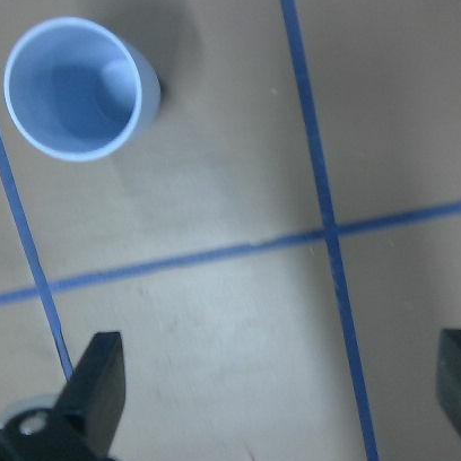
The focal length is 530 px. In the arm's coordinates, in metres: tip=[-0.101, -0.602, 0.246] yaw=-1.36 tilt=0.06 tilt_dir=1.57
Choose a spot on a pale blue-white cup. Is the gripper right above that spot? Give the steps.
Pale blue-white cup: at (80, 88)
Going straight down, the gripper lands at: (282, 197)
Offset right in the picture: about -0.143 m
Offset up in the picture: about 0.083 m
Picture right, in the arm's axes = (cos(yaw), sin(yaw)) = (cos(-1.36), sin(-1.36)) = (0.209, -0.978)
Picture up, in the arm's axes = (-sin(yaw), cos(yaw)) = (0.978, 0.209)
Move = offset right * picture right + offset up * picture up = -0.143 * (0.209, -0.978) + 0.083 * (0.978, 0.209) = (0.051, 0.157) m
Target = tip + move = (-0.101, -0.602) + (0.051, 0.157) = (-0.050, -0.445) m
Distance to move = sqrt(0.051^2 + 0.157^2) = 0.165 m
Lined up (within 0.02 m)? 0.165 >= 0.02, so no
